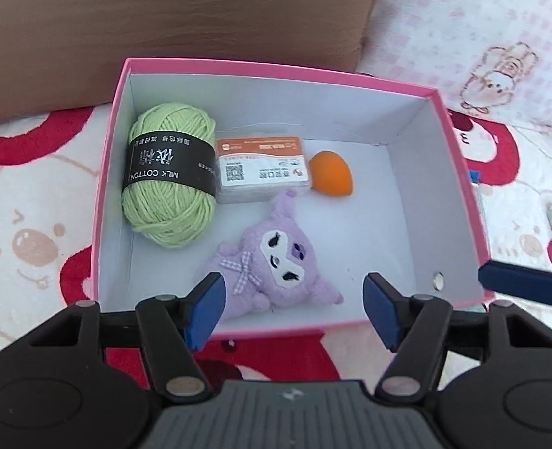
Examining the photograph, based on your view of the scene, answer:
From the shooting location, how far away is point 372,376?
31.0 centimetres

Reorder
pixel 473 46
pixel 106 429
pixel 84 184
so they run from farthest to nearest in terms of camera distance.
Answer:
pixel 473 46 → pixel 84 184 → pixel 106 429

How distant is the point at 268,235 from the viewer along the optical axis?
0.980 feet

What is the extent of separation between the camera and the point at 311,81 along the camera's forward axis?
29.2 cm

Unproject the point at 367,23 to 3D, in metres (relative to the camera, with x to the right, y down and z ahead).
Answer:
(0.096, -0.212, 0.340)

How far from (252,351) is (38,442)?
0.870ft

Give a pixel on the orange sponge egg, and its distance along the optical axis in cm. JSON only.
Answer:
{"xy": [331, 173], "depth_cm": 33.9}

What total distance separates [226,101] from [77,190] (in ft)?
0.538

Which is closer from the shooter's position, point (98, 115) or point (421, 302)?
point (421, 302)

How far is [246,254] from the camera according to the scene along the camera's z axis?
0.291m

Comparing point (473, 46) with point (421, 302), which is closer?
point (421, 302)

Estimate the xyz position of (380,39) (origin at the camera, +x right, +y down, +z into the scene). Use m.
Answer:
(0.119, -0.210, 0.369)

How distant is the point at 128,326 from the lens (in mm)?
92

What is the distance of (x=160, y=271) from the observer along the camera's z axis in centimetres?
30.2

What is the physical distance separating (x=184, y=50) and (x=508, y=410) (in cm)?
33.2

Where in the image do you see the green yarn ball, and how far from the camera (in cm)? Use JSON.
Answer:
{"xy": [170, 173], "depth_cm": 26.0}

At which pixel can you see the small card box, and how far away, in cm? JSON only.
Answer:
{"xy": [261, 172], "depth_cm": 32.1}

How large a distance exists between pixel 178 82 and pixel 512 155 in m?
0.459

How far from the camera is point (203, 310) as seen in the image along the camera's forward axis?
11.5 cm

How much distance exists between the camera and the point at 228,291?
0.918 ft

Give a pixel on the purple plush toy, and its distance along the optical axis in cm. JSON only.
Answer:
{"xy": [269, 264], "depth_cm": 28.9}
